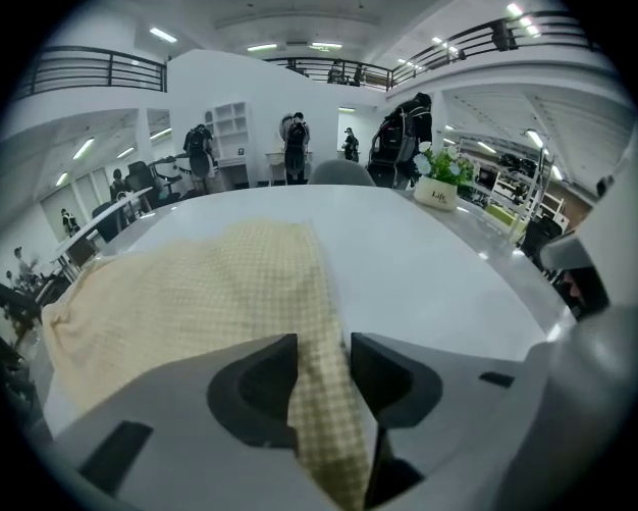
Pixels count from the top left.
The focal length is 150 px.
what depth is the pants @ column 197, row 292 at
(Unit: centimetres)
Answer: 12.3 cm from the camera.
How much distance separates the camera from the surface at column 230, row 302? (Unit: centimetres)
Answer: Maybe 11.9 cm.
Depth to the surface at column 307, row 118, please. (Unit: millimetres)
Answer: Roughly 2645 mm from the viewpoint.
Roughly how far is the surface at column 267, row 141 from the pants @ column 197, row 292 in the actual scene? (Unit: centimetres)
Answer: Looks like 382.0 cm.
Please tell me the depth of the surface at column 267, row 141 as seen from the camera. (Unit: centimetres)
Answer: Close to 281.6 cm.
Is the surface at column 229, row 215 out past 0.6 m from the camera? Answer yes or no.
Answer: no
